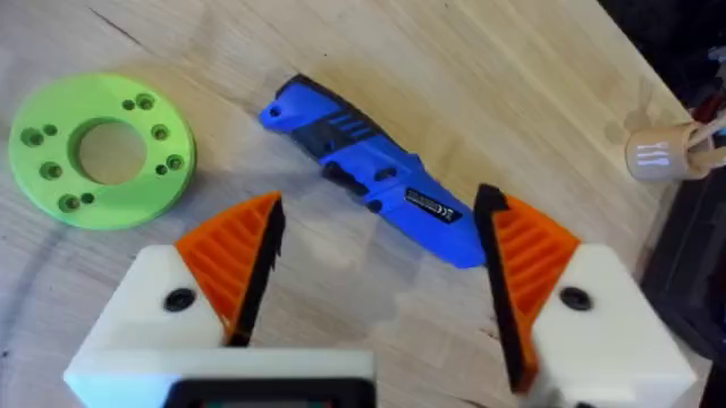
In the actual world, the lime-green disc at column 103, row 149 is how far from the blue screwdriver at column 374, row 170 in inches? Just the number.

6.6

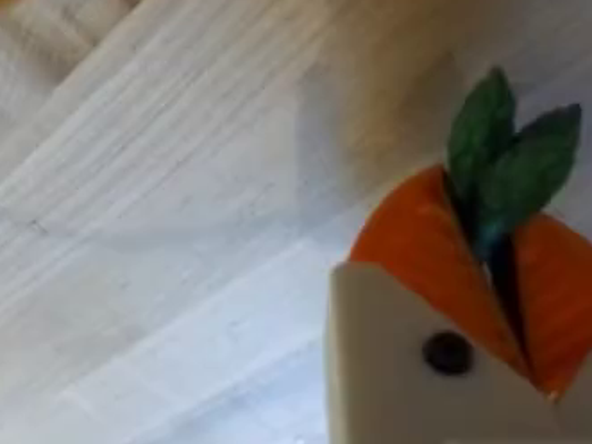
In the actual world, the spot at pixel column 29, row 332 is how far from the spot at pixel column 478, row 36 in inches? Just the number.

8.0

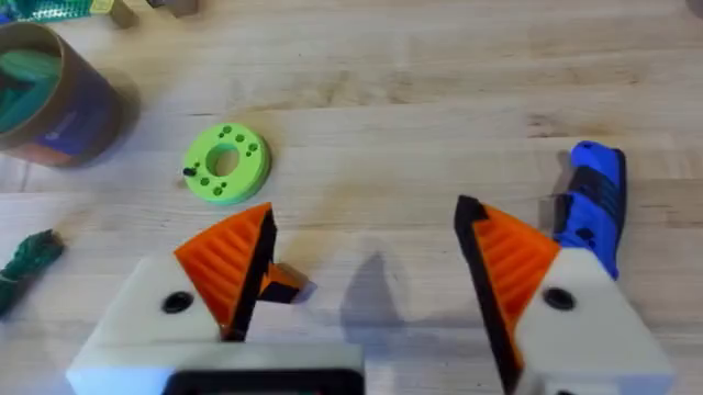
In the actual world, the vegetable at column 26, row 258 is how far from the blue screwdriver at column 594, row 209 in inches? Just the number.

21.8

